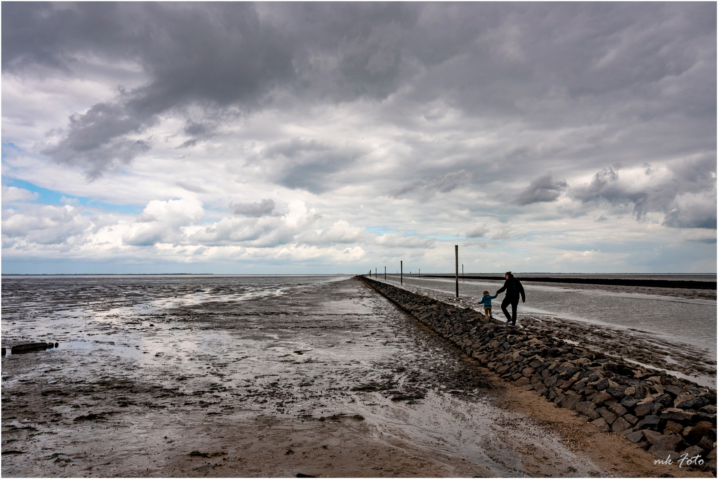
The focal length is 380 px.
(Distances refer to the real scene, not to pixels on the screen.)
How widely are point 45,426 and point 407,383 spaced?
6.38m

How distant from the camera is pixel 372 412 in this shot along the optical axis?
6492 millimetres

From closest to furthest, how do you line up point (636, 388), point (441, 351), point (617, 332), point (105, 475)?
point (105, 475), point (636, 388), point (441, 351), point (617, 332)

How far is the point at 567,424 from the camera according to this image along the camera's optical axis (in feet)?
19.7

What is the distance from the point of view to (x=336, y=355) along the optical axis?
11.1 meters

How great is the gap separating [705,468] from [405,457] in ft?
11.6

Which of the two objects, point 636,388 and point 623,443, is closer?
point 623,443

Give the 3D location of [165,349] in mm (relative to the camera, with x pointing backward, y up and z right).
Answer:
(-11984, -3470, -6073)

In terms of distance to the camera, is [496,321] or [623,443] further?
[496,321]

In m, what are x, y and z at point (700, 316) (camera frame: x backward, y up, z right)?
(-20.59, -4.19, 18.45)

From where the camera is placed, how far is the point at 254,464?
4613 mm

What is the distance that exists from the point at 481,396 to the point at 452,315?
10.8 metres

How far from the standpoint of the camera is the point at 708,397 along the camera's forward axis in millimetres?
6273

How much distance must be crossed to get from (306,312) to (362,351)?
1200cm

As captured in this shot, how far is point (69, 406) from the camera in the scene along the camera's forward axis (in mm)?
6789

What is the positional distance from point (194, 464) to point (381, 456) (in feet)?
7.52

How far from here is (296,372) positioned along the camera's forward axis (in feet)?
30.1

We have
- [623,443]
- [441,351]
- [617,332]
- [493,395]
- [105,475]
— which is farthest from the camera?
[617,332]

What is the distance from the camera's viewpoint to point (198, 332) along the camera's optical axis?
15383 millimetres

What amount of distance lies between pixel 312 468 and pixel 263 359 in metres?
6.54

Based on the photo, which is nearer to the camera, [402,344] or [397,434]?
[397,434]

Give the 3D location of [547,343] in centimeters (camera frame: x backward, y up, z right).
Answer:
(-1105, -301, 547)

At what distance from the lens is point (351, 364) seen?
9.95 meters
